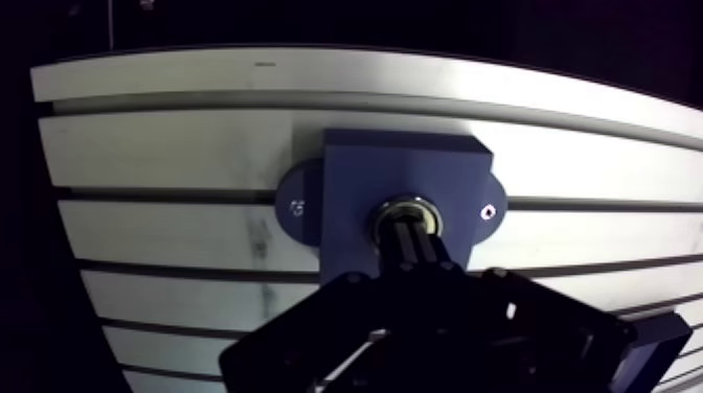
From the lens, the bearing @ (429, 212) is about 17.5 cm away.
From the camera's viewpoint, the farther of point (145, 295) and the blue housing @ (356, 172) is point (145, 295).
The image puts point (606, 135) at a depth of 19.4 cm.
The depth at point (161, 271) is 22.4 cm.
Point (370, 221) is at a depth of 18.0 cm.
